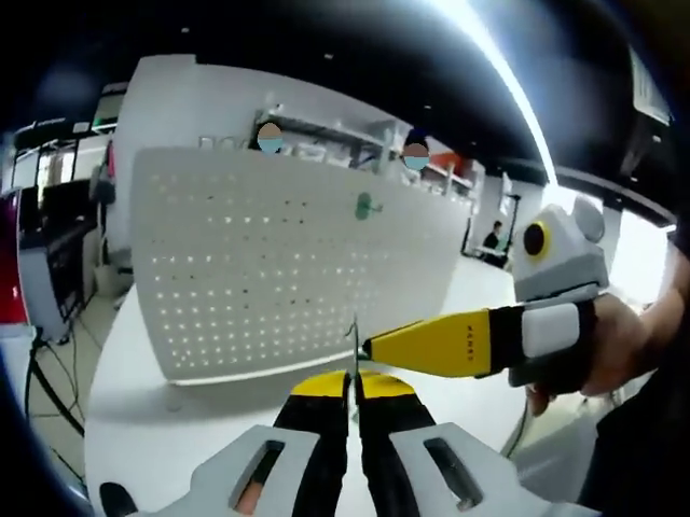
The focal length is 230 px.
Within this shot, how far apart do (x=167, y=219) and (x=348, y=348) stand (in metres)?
0.412

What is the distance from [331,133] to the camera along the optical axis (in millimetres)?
2299

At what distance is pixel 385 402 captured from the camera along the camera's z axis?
0.076 metres

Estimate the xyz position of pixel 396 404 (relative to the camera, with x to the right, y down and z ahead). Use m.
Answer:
(0.018, 0.053, 0.073)

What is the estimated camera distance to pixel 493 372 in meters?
0.072

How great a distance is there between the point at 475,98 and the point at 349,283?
3.252 meters

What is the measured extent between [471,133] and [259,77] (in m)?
3.379

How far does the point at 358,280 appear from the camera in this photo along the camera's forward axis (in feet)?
1.356

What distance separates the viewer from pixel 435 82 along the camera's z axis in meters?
2.007

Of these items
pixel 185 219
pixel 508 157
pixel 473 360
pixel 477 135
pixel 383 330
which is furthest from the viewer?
pixel 508 157

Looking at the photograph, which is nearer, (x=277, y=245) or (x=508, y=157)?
(x=277, y=245)

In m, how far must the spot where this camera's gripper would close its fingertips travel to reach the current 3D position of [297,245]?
0.226

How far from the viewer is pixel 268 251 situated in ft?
0.995

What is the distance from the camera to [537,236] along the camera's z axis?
4.58 inches

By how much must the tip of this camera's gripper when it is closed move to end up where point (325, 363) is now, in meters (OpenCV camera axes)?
(-0.046, 0.154, 0.313)

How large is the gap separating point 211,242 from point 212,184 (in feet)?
0.241

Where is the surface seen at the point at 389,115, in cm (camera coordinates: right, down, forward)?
(64.8, -233.8, 304.6)

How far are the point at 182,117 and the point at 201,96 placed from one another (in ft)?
1.046

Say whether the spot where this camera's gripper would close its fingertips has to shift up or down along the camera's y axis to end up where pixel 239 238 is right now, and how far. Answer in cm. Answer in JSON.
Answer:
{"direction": "up", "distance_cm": 8.3}

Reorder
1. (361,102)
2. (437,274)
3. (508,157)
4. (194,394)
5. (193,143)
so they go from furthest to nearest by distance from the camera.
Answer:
(508,157), (361,102), (193,143), (437,274), (194,394)

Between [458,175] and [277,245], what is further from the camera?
[458,175]

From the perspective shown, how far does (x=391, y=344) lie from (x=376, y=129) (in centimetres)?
333.3

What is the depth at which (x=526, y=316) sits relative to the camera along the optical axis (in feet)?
0.239

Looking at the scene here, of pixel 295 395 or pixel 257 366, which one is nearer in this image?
pixel 295 395

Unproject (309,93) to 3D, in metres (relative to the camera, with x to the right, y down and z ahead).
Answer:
(-0.493, -2.173, 2.305)

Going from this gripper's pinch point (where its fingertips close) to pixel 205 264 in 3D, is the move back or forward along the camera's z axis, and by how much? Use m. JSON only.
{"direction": "forward", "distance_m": 0.133}

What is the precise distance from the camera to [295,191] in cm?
29.5
